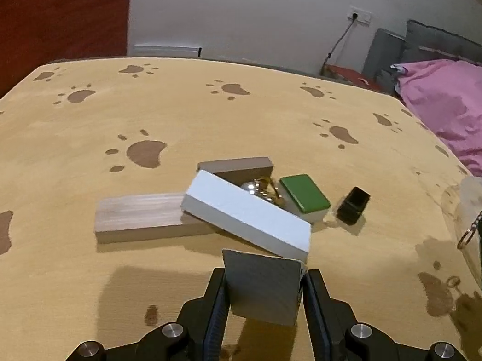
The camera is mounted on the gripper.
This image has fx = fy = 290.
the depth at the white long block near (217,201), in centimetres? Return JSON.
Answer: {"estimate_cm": 18.0}
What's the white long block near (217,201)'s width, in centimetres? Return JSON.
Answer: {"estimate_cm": 3.1}
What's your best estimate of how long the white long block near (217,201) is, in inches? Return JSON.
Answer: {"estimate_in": 3.5}
